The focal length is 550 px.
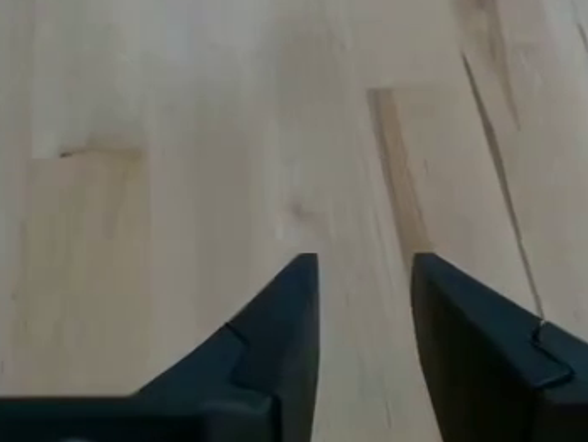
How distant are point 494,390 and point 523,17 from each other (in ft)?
0.682

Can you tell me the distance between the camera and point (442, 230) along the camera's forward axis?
0.200 m

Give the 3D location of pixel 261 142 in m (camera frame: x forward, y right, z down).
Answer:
(0.211, -0.012, -0.030)

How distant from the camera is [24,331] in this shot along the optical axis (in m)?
0.190

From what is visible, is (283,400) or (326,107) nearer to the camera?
(283,400)

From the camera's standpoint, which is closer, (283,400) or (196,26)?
(283,400)

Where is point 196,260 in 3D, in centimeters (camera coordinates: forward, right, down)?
(19.7, -3.4, 1.4)

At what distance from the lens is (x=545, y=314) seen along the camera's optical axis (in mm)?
189

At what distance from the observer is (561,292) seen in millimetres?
192

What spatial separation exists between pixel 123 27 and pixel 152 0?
18 mm

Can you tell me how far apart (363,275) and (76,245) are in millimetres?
102

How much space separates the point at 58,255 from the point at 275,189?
3.14 inches

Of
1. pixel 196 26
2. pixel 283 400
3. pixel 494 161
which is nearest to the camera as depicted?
pixel 283 400

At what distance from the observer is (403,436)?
0.585 ft

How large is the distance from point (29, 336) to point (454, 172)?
160 mm

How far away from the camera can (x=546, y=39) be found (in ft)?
0.738

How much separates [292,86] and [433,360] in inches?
5.94

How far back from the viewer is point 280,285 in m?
0.089

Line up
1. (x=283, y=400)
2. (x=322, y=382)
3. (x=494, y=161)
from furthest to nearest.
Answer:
1. (x=494, y=161)
2. (x=322, y=382)
3. (x=283, y=400)

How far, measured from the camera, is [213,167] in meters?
0.209

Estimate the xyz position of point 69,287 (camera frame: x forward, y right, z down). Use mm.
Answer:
(195, -77, 23)

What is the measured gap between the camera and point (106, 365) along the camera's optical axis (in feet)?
0.612

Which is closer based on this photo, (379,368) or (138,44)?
(379,368)
